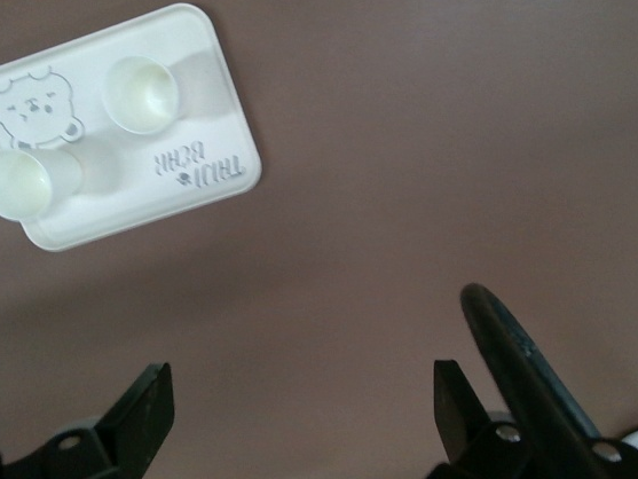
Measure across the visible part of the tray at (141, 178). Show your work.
True size ≈ 22.5 cm
Opposite edges: (78, 39), (143, 224)
Apparent size = √((143 − 78)² + (224 − 39)²) = 196 px
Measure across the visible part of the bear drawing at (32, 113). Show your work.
True size ≈ 9.1 cm
Opposite edges: (1, 123), (71, 101)
Apparent size = √((71 − 1)² + (123 − 101)²) = 73 px
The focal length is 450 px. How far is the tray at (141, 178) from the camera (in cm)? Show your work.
Depth = focal length × true size / apparent size = 450 × 22.5 / 196 = 51.7 cm
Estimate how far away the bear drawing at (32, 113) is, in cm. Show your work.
Depth = focal length × true size / apparent size = 450 × 9.1 / 73 = 56.1 cm
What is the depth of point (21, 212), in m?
0.46
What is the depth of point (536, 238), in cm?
55.1
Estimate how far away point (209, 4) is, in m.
0.49
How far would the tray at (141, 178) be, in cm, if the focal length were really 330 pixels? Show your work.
Depth = focal length × true size / apparent size = 330 × 22.5 / 196 = 37.9 cm
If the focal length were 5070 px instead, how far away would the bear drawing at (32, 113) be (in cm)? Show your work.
Depth = focal length × true size / apparent size = 5070 × 9.1 / 73 = 632.0 cm
